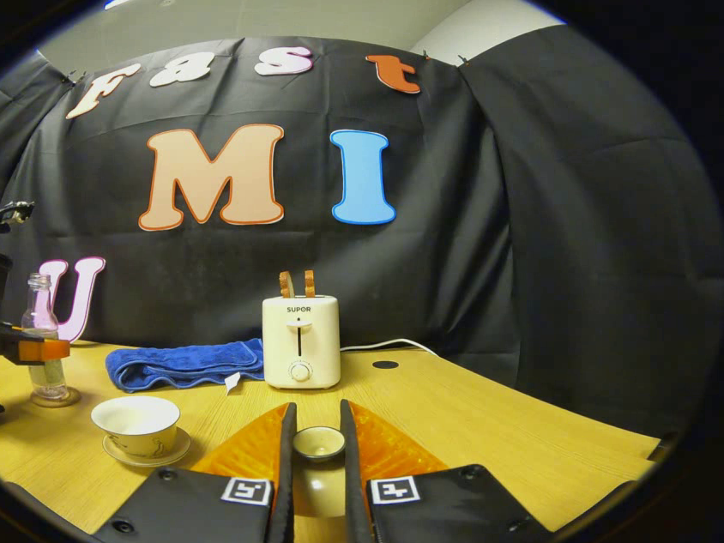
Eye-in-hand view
Operator: Camera-to-blue towel @ (184,365) range? [millimetres] Reply in plain English.
Robot: It's roughly 425 mm from the lens.
Operator: Camera-to-table @ (501,434) range? [millimetres] Reply in plain English.
Robot: Estimated at 250 mm.
Operator: Work out whether pixel (86,264) or the toaster @ (301,340) is the more distant one. Reply in plain English.
Robot: Pixel (86,264) is the more distant one.
Operator: What distance is the teacup lid @ (318,443) from the camera at? [millimetres] Reply in plain English.
Robot: Close to 108 mm.
Operator: What's the depth to pixel (142,383)? [millimetres] Reply in plain English.
Robot: Around 322 mm.
Operator: Between pixel (422,285) and pixel (352,385), which is nearer the lens? Reply in plain English.
Robot: That's pixel (352,385).
